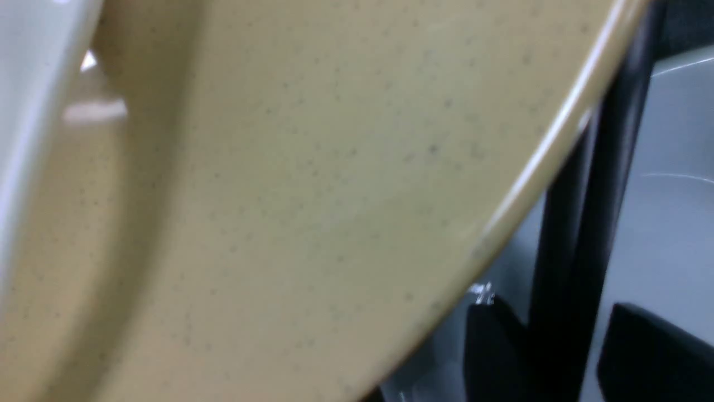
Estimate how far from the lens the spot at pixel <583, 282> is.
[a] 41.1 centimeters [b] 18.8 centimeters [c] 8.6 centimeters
c

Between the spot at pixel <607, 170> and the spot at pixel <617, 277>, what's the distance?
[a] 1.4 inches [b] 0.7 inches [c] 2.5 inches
c

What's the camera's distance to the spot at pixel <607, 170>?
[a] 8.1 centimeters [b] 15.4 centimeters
a

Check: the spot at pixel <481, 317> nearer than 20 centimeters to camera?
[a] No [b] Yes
b

